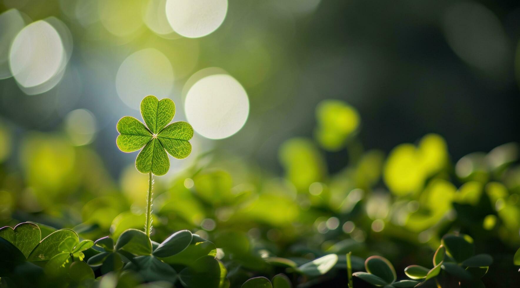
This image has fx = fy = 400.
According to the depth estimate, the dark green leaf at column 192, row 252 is 13.6 centimeters from the camera.
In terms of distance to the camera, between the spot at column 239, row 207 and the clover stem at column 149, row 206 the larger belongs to the spot at column 239, row 207.
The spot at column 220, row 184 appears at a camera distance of 18.8 centimeters.
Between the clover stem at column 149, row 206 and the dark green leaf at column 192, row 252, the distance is 2.2 centimeters.
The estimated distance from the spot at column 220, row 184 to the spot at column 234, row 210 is 1.9 centimeters.
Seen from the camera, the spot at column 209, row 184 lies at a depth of 18.7 centimeters.
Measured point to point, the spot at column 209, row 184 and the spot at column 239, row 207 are 2.1 centimeters apart.
